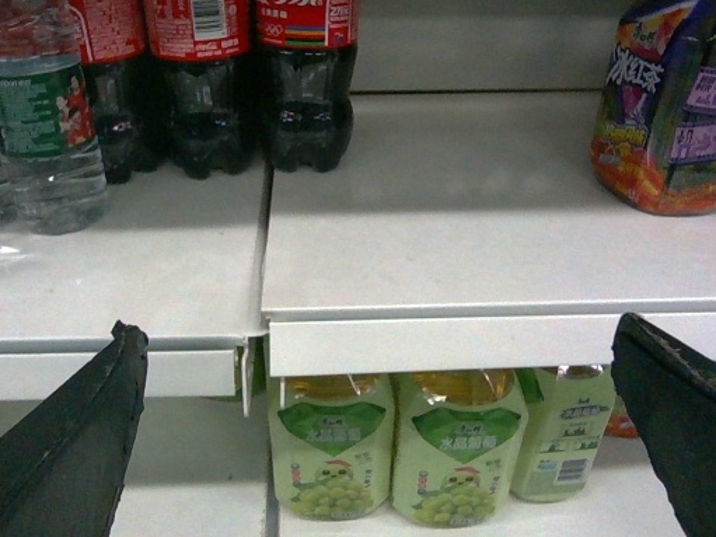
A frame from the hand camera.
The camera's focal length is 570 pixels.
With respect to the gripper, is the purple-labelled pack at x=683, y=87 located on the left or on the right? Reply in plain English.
The side of the gripper that the purple-labelled pack at x=683, y=87 is on is the right.
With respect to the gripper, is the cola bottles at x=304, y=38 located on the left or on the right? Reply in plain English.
The side of the gripper that the cola bottles at x=304, y=38 is on is the left.
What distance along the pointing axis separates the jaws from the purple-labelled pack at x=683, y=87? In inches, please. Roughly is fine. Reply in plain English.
Depth-wise, along the approach, the purple-labelled pack at x=683, y=87 lies in front of the fingers by 11 inches.
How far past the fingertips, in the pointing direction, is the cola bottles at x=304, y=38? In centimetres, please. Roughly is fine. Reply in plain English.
The along-axis distance from the fingertips to the cola bottles at x=304, y=38 works out to 33 centimetres.
